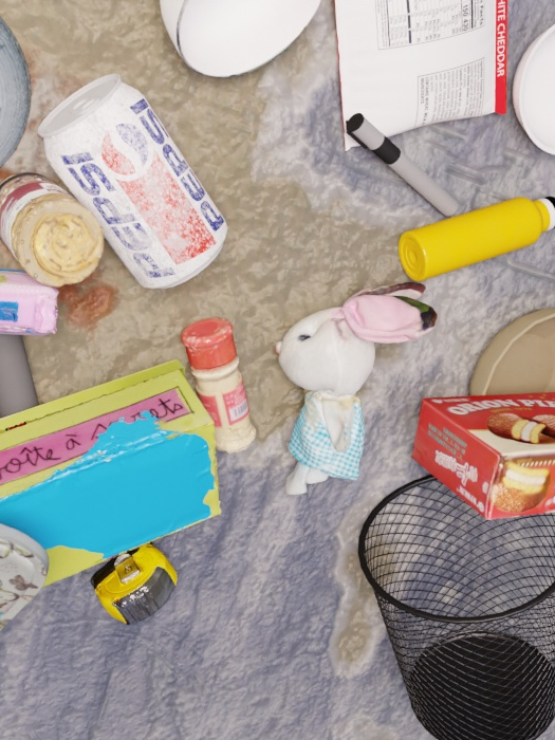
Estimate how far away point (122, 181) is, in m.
0.636
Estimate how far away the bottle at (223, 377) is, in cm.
78.0
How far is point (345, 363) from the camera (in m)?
0.753
